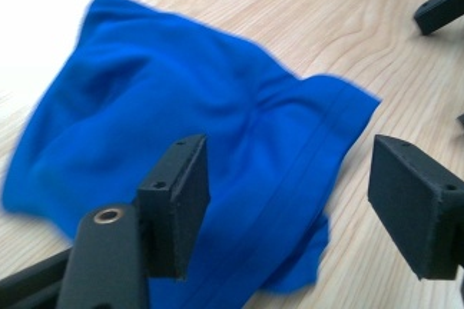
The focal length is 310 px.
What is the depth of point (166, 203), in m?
0.07
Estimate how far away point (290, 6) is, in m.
0.26
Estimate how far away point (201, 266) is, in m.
0.11
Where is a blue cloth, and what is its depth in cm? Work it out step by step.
Location: (163, 80)
Opposite edges: (38, 107), (326, 226)
Size in pixels = sqrt((326 - 38)^2 + (226 - 107)^2) = 312 px
Actual size ≈ 16.7 cm
Depth = focal length * actual size / size in pixels = 310 * 16.7 / 312 = 16.6 cm
